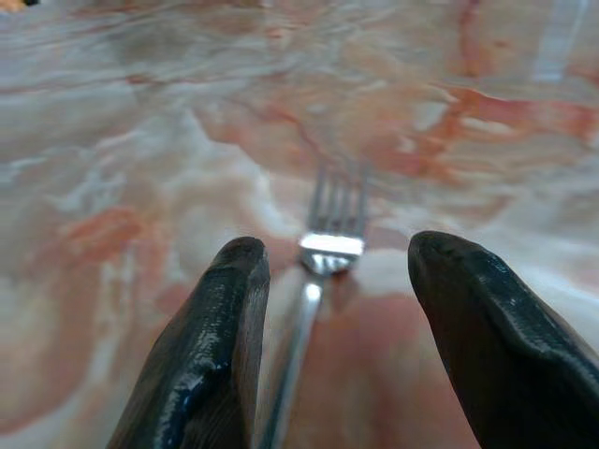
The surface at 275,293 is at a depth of 5.5 inches.
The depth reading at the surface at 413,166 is 7.2 inches.
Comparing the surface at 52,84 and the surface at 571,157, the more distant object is the surface at 52,84.
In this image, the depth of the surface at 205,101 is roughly 10.7 inches.
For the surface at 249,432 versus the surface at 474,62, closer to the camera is the surface at 249,432.
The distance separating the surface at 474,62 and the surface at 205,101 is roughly 7.6 inches.
